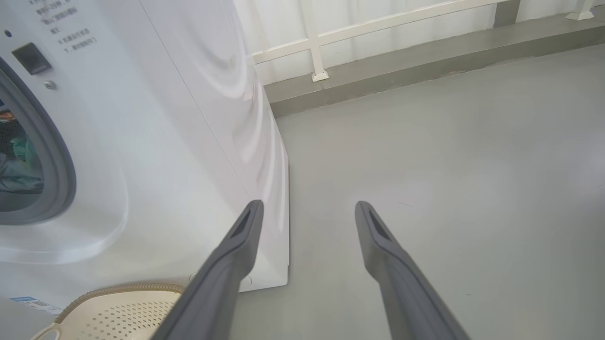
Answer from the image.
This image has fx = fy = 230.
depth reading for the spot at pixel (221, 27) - 15 inches
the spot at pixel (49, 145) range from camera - 10 inches
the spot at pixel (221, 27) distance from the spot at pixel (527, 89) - 40 inches
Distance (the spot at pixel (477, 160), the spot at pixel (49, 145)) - 33 inches
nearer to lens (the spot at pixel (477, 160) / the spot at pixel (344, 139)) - The spot at pixel (477, 160)
